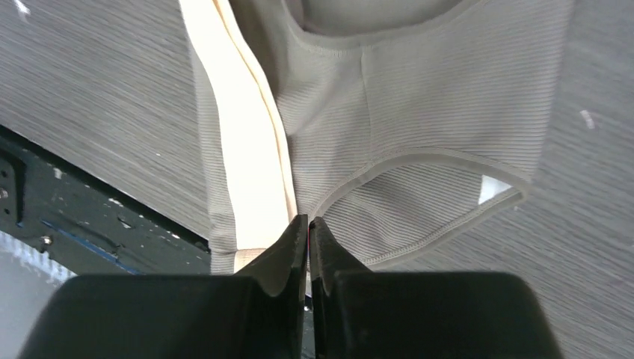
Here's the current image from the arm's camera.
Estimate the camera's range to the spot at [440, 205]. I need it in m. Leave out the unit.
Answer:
0.179
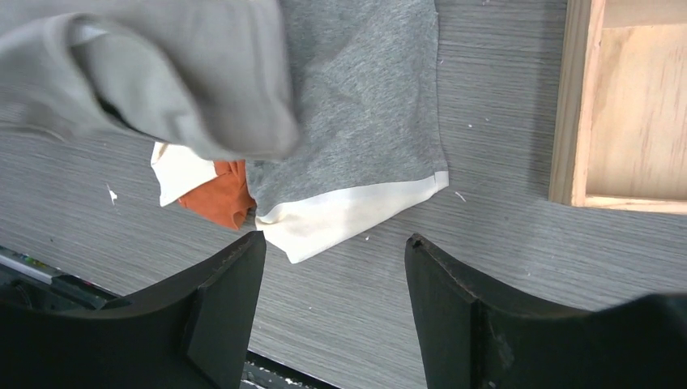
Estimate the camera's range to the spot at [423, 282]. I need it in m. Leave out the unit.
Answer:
0.119
